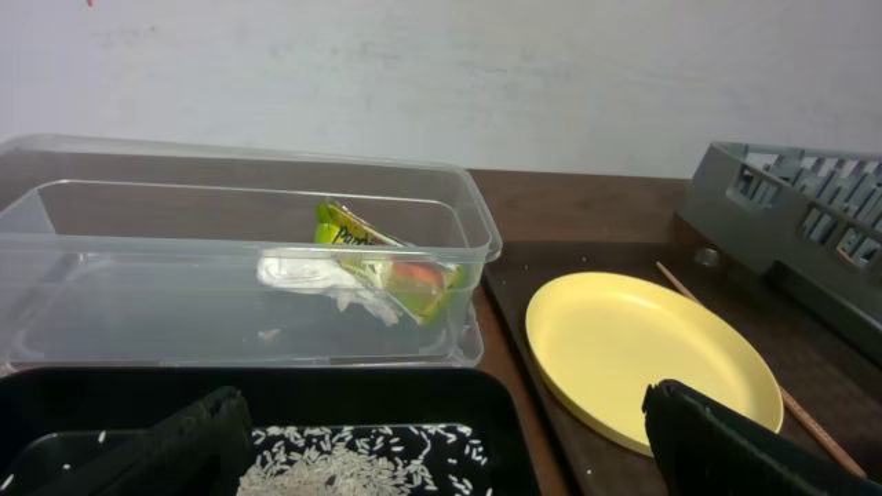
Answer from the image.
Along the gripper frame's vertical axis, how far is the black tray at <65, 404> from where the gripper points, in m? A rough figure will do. down by 0.10 m
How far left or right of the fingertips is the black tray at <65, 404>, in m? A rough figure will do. left by 0.20 m
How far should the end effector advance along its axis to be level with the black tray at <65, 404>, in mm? 102 mm
